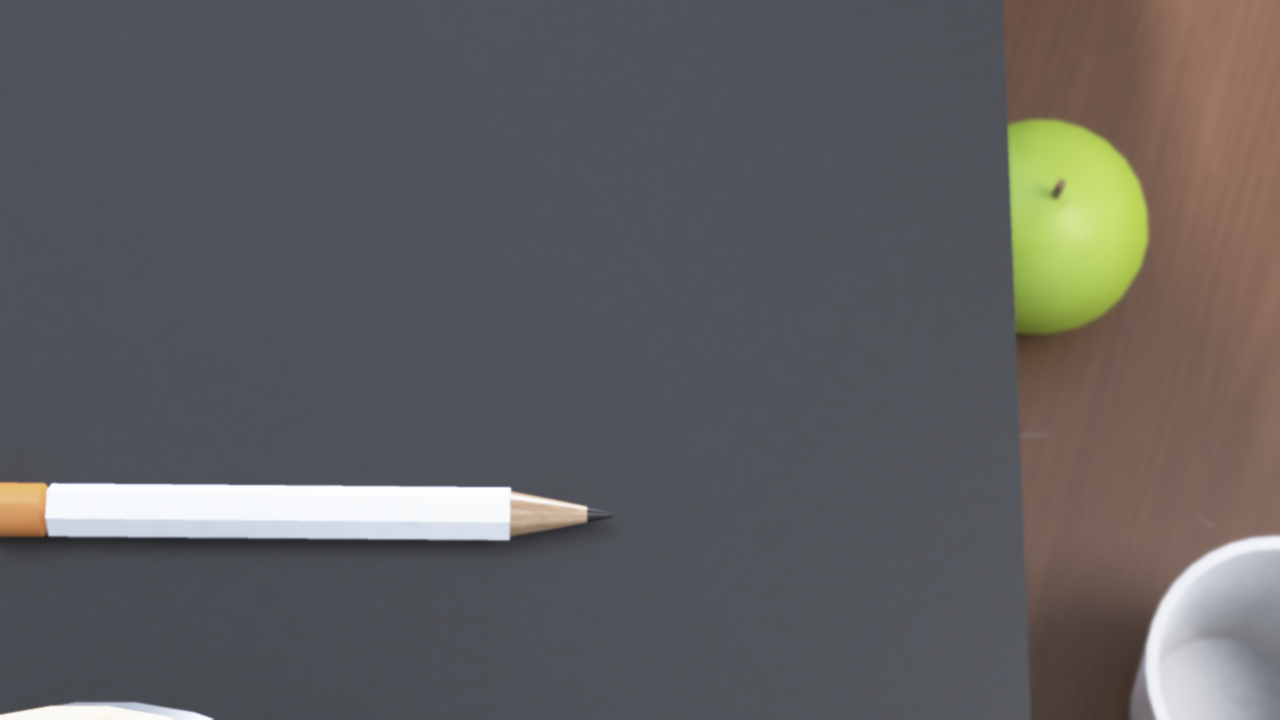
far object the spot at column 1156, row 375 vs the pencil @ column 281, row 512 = the spot at column 1156, row 375
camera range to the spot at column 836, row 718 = 16 in
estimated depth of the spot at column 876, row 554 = 17 in
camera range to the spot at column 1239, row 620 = 31 in
